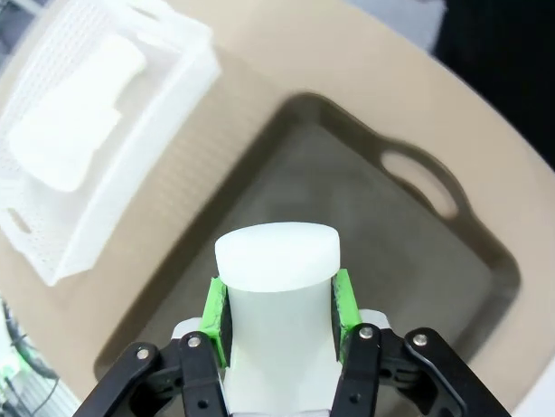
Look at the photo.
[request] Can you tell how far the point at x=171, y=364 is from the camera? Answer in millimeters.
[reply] 96
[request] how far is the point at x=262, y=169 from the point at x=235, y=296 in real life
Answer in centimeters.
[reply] 19.2
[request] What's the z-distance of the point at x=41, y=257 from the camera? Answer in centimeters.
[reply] 27.4
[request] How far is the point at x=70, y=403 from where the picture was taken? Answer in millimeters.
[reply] 473
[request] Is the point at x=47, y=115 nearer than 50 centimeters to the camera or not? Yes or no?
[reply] Yes.
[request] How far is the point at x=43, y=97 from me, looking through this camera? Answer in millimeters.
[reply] 317
